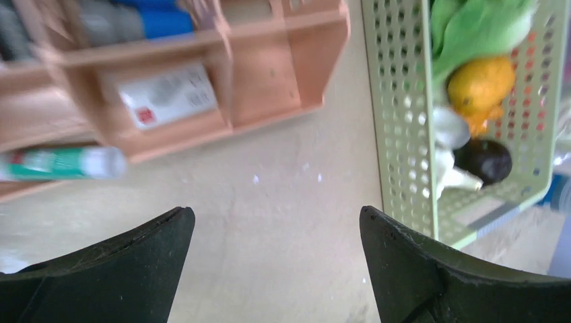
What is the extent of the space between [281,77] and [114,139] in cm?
14.6

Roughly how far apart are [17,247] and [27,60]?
0.438ft

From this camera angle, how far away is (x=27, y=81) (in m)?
0.186

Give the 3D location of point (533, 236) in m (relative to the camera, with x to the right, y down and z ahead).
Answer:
(0.469, 0.138, 0.550)

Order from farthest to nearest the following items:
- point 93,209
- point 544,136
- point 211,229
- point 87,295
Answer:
1. point 544,136
2. point 211,229
3. point 93,209
4. point 87,295

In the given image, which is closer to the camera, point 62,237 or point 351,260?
point 62,237

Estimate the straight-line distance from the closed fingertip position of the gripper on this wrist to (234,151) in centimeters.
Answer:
12.8

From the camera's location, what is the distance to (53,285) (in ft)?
0.197

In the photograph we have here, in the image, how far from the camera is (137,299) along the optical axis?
0.307ft

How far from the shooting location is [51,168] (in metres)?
0.180

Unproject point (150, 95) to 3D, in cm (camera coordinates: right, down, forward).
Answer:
(-10.4, -5.2, 21.6)

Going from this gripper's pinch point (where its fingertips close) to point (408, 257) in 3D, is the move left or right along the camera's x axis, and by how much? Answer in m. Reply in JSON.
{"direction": "right", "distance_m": 0.044}

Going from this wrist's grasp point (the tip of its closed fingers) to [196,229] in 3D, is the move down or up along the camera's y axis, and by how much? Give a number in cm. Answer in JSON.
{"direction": "down", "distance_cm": 3.5}

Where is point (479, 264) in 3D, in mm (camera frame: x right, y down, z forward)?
(51, 27, 77)

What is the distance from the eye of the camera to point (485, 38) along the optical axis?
9.59 inches

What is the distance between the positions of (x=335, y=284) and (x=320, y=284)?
22 mm

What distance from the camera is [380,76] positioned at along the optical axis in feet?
0.947

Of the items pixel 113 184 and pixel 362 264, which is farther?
pixel 362 264

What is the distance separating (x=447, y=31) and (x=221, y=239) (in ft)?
0.858

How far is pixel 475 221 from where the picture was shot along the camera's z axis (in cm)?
32.5

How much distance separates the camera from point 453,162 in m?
0.331

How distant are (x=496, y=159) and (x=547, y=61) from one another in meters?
0.119

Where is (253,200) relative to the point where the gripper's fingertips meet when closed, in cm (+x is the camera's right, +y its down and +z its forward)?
(-2.8, 1.1, 13.4)

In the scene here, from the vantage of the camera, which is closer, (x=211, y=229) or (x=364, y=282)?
(x=211, y=229)

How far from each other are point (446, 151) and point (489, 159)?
67 millimetres

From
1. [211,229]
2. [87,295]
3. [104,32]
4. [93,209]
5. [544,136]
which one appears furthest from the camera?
[544,136]

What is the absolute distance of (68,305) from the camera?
2.53 inches
